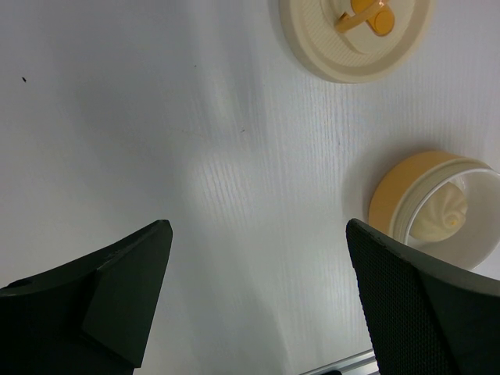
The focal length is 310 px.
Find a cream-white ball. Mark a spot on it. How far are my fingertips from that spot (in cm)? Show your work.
Where the fingertips would meet: at (255, 227), depth ~ 14.9 cm
Cream-white ball: at (441, 219), depth ~ 26.4 cm
Ahead = object depth - fingertip depth = 26.4 - 14.9 = 11.5 cm
Right of the fingertips ~ 16.3 cm
Down from the fingertips ~ 0.8 cm
Total distance = sqrt(ahead**2 + right**2 + down**2) = sqrt(11.5**2 + 16.3**2 + 0.8**2) = 20.0 cm
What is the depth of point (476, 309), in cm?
5.9
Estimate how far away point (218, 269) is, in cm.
28.2
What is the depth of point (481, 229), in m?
0.287
